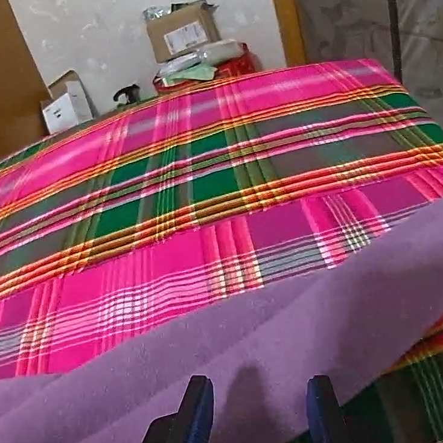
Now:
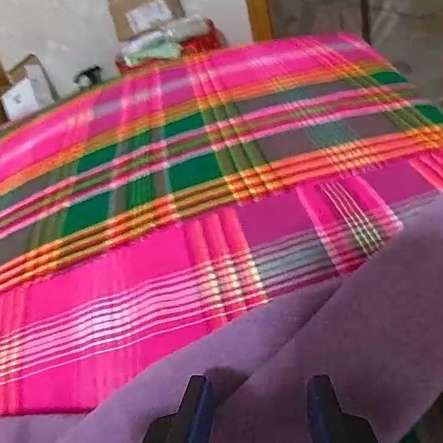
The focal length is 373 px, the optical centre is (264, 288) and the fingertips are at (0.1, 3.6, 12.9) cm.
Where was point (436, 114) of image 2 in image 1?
[438, 133]
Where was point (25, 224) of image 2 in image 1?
[62, 226]
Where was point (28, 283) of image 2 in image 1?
[61, 275]
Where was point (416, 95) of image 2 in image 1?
[423, 116]
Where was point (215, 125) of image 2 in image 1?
[236, 144]
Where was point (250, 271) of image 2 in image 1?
[254, 268]
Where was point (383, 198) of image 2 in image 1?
[377, 209]
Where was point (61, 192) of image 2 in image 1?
[96, 200]
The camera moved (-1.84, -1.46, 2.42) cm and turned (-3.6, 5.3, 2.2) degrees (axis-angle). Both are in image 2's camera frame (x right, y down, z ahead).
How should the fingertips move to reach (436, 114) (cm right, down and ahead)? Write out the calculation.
In image 1: (438, 133)
Lens distortion: noticeable, but triangulation still works here
Without the rotation = (438, 133) rotated by (3.6, -5.3, -2.2) degrees = (396, 105)
Shift in x = 396 - 436 = -40 px
Pixels from centre = 396 - 264 = 132 px
Depth = (focal length * move right - pixels from centre * move ahead) / shift = (373 * (-1.84) - 132 * 2.42) / (-40) = (-686.32 - 319.44) / (-40) = -1005.76 / (-40) = 25.1 cm
Right of the camera ~ 13.8 cm
Down from the camera ~ -13.9 cm
Offset = (right, down, depth) - fingertips = (13.8, -13.9, 25.1) - (0.1, 3.6, 12.9) = (13.7, -17.5, 12.2) cm
Between the fingers? no
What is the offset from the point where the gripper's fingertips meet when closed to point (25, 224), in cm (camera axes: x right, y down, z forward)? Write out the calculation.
In image 1: (62, 226)
Lens distortion: too large to triangulate
Depth by eye ~ 23.9 cm
Right of the camera ~ -18.2 cm
Down from the camera ~ -4.9 cm
Offset = (right, down, depth) - fingertips = (-18.2, -4.9, 23.9) - (0.1, 3.6, 12.9) = (-18.3, -8.5, 11.0) cm
Between the fingers? no
